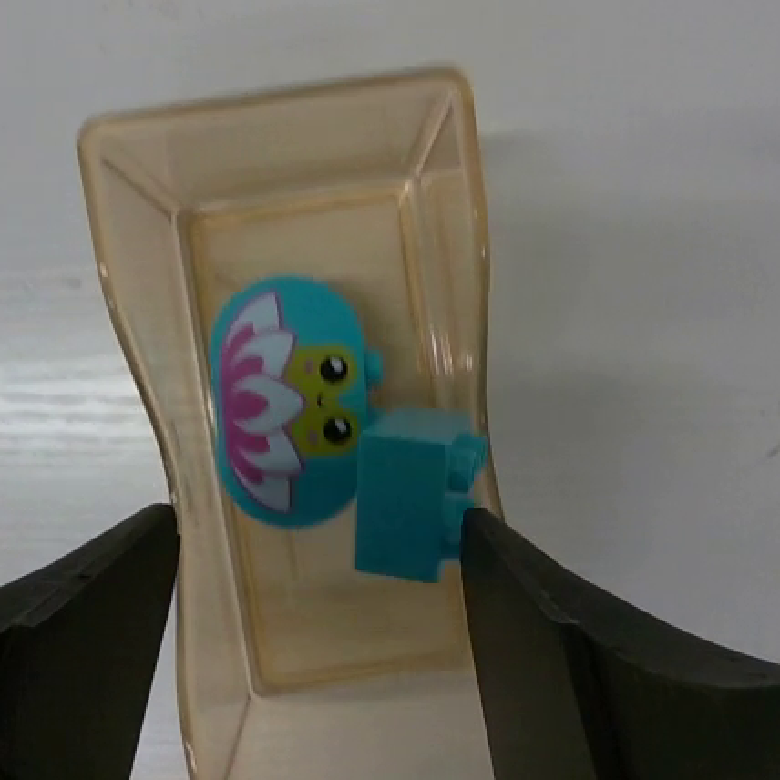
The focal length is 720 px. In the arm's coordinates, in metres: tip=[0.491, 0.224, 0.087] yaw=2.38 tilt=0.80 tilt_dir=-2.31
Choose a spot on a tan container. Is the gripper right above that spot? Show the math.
Tan container: at (330, 706)
Going straight down, the gripper lands at: (324, 501)
Gap right in the image ~ 0.000 m
Gap up in the image ~ -0.071 m
Image right, in the arm's axes = (cos(yaw), sin(yaw)) = (cos(2.38), sin(2.38)) = (-0.724, 0.690)
Image up, in the arm's axes = (-sin(yaw), cos(yaw)) = (-0.690, -0.724)
Move = gap right * image right + gap up * image up = 0.000 * (-0.724, 0.690) + (-0.071) * (-0.690, -0.724) = (0.049, 0.051) m
New position = tip + move = (0.491, 0.224) + (0.049, 0.051) = (0.540, 0.275) m
Distance to move = sqrt(0.049**2 + 0.051**2) = 0.071 m
Lined up (within 0.02 m)? 0.071 >= 0.02, so no
